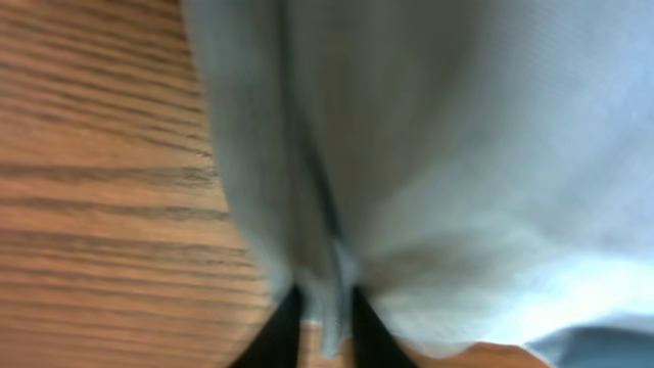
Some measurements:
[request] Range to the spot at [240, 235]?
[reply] 3.5 in
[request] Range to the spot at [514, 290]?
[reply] 3.6 in
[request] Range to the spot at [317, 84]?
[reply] 2.5 in
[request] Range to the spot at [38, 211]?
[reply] 3.4 in
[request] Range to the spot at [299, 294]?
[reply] 3.4 in
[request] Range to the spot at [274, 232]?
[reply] 3.3 in
